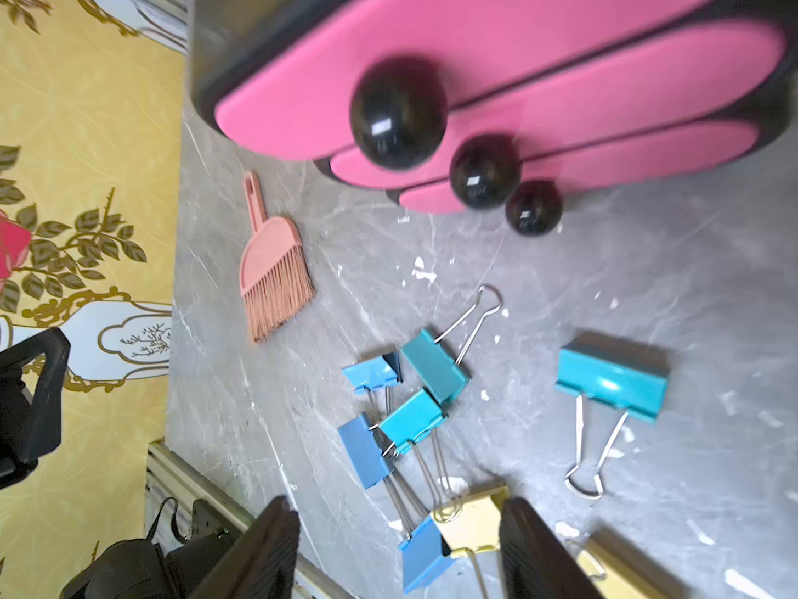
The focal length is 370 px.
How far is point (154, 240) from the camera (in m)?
0.667
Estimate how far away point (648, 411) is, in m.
0.192
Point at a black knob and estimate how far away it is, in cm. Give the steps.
Pixel: (400, 99)
Endpoints: (350, 113), (446, 113)
Apparent span = 446 - 350 = 96 px
True span ≈ 2.9 cm
Depth = focal length * true span / apparent span = 370 * 2.9 / 96 = 11.2 cm
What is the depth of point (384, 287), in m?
0.325
